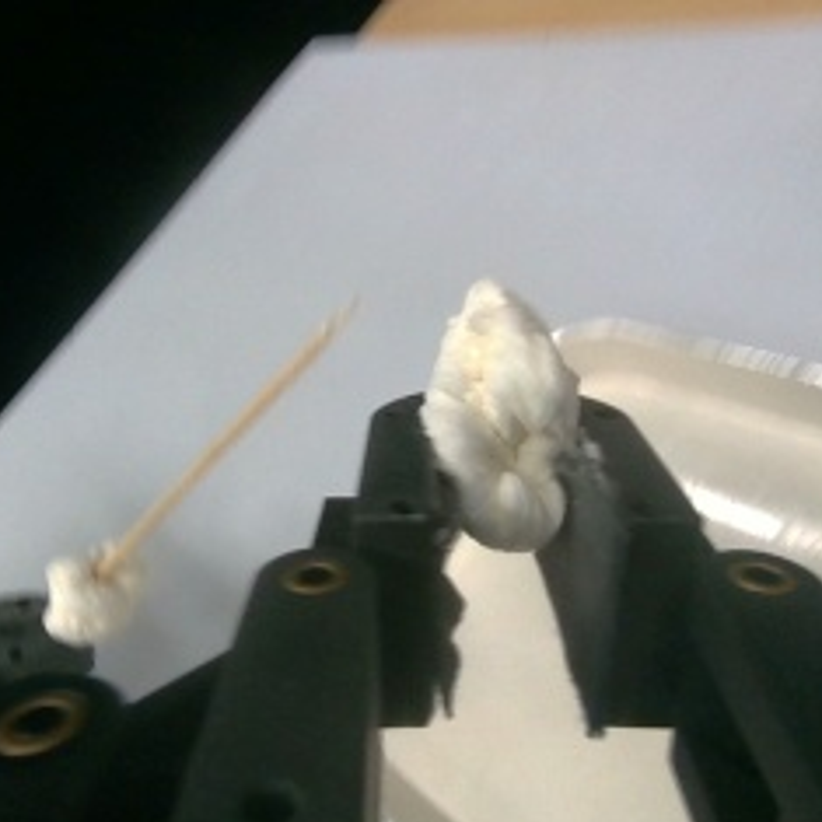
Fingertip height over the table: 0.107 metres.
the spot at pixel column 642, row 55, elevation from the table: 0.000 metres.
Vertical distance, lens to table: 0.195 metres.
